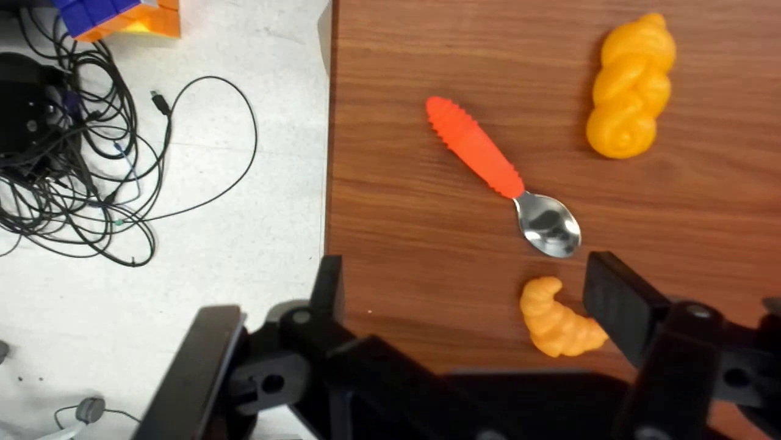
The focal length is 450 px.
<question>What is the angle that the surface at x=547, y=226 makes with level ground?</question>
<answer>9 deg</answer>
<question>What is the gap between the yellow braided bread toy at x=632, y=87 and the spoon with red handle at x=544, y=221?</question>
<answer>38 mm</answer>
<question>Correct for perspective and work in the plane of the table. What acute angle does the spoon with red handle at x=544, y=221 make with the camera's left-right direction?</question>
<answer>43 deg</answer>
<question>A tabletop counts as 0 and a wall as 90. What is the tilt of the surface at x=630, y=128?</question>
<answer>7 deg</answer>
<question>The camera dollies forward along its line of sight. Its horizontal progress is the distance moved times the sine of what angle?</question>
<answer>17 deg</answer>
